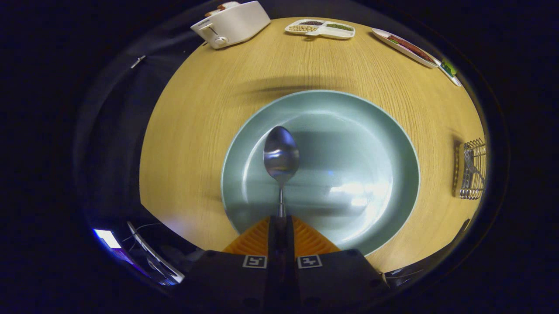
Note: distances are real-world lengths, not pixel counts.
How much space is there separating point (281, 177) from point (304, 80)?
0.492 feet

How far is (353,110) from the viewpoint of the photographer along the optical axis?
5.03 inches

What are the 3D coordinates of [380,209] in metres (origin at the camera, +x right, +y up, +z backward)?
(0.104, -0.058, -0.119)

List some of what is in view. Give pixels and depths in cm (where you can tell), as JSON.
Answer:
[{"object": "long white dish", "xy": [406, 48]}, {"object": "white toaster", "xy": [231, 22]}, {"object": "white divided tray", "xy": [320, 29]}, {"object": "teal plate", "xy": [393, 144], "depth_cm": 11.5}]

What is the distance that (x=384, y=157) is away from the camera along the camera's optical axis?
123 millimetres

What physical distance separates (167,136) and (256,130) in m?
0.22

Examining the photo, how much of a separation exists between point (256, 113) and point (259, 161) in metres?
0.06

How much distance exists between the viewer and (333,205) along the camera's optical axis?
13.4 centimetres

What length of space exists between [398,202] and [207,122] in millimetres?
281

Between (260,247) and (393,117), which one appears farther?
(393,117)

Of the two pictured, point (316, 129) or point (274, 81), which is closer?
point (316, 129)

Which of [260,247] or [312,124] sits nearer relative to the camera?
[260,247]

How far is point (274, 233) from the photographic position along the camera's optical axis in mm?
103

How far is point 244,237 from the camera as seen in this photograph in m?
0.10

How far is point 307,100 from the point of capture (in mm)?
132

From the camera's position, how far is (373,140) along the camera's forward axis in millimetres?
127

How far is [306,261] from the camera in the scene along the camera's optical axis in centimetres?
6.1

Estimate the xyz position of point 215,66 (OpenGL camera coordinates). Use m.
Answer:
(-0.150, 0.244, -0.219)
